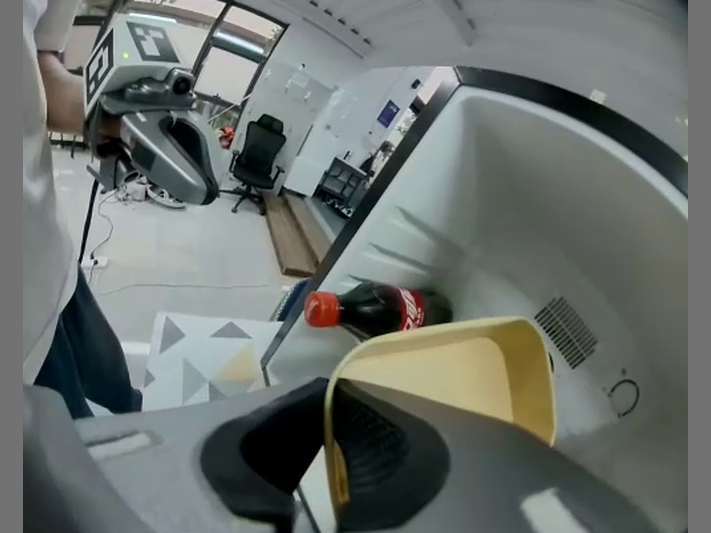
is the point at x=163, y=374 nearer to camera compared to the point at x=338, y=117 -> Yes.
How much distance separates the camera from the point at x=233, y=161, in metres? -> 2.2 m.
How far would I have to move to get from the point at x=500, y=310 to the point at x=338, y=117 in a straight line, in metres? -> 3.6 m.
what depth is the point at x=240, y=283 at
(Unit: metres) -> 1.4 m.
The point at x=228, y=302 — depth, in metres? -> 1.2 m.
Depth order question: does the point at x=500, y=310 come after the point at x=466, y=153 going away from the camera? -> Yes.
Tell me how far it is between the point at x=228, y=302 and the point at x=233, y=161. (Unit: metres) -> 2.1 m.
